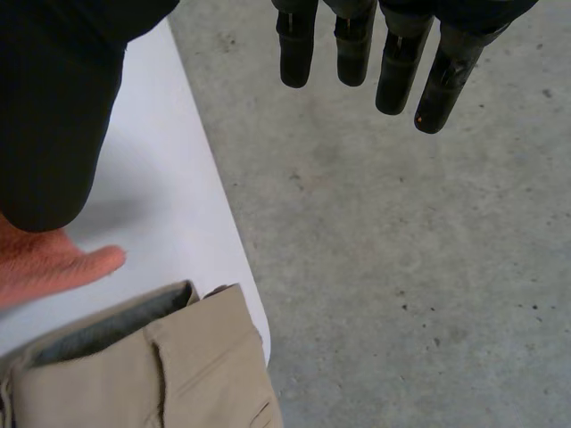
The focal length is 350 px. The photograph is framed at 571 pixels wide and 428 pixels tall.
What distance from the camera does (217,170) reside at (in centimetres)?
51.7

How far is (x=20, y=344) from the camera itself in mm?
161

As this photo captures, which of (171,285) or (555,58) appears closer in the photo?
(171,285)

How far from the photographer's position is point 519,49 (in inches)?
17.06

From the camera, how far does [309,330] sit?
0.553 metres

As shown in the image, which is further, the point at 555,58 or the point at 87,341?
the point at 555,58

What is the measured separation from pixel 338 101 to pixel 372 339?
0.359 m

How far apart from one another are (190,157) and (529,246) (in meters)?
0.470

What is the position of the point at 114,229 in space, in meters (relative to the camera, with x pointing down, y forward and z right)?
(0.013, 0.249, -0.119)

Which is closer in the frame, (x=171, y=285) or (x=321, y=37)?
(x=171, y=285)

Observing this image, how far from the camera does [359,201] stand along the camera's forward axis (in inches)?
19.70

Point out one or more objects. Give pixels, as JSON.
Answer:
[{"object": "folded beige garment", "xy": [143, 366]}]

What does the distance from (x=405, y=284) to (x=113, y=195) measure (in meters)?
0.418

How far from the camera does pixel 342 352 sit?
21.81 inches

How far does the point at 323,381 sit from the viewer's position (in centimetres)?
56.9

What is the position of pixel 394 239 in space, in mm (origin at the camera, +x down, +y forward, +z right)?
(41, 505, 161)

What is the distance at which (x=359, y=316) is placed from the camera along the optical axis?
537 millimetres

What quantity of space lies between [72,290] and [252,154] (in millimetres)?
342
